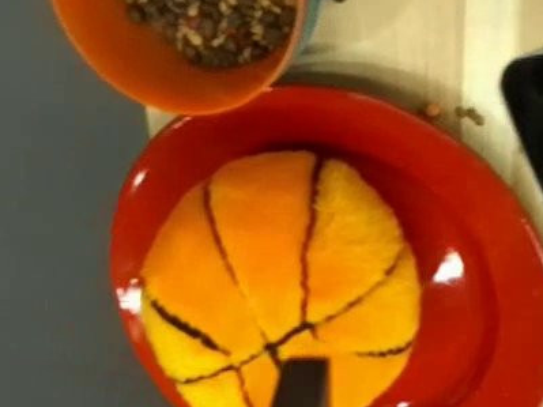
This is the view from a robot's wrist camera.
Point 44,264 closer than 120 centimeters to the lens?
Nope.
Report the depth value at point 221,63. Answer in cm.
49.7 centimeters.
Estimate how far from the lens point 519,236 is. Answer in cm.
48.9 centimeters.
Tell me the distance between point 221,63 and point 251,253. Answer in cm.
9.7 centimeters.
